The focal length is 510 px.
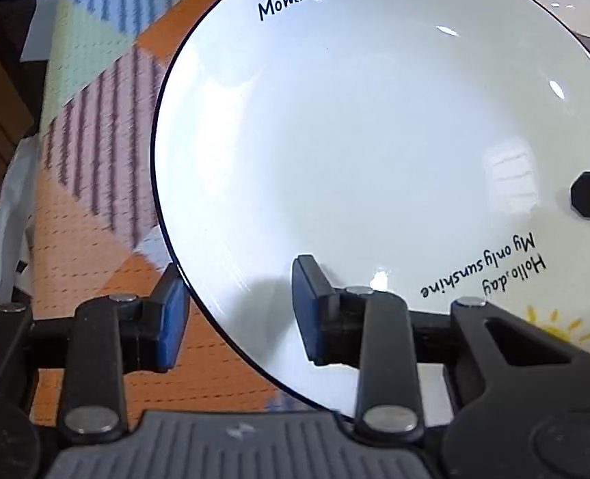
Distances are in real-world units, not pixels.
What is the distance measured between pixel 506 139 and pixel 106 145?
26.3cm

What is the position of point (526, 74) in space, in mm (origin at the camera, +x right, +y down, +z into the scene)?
(103, -67, 199)

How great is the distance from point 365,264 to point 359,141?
47mm

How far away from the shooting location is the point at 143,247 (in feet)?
1.033

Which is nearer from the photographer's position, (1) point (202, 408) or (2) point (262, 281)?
(2) point (262, 281)

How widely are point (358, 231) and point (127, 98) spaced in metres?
0.248

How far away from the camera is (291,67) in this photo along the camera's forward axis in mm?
189

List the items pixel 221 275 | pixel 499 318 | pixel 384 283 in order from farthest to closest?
pixel 384 283 → pixel 221 275 → pixel 499 318

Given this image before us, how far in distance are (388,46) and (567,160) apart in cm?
9.1

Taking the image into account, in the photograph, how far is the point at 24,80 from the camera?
23.31 inches

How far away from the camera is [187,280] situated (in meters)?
0.141

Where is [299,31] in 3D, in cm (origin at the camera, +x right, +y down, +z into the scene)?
(0.3, -8.2, 19.0)

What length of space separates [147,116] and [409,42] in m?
0.217

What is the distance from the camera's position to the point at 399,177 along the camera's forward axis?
19.0 centimetres

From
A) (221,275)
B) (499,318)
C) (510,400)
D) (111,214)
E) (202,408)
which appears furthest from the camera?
(111,214)

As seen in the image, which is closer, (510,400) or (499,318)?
(510,400)

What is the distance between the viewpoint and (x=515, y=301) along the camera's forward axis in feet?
0.585

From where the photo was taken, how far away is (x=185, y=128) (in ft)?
0.535

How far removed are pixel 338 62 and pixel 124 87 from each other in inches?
8.81

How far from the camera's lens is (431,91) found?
199 mm

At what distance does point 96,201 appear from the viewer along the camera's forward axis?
1.053 feet

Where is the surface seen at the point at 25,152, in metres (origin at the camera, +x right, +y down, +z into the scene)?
(-0.368, -0.110, 0.624)
